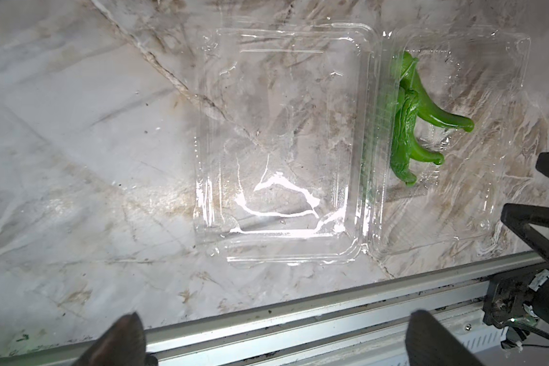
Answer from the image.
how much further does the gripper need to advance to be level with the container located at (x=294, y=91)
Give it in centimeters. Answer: Roughly 18.8 cm.
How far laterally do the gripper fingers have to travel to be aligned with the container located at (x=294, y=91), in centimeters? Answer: 1.3 cm right.
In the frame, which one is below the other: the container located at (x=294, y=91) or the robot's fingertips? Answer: The robot's fingertips.
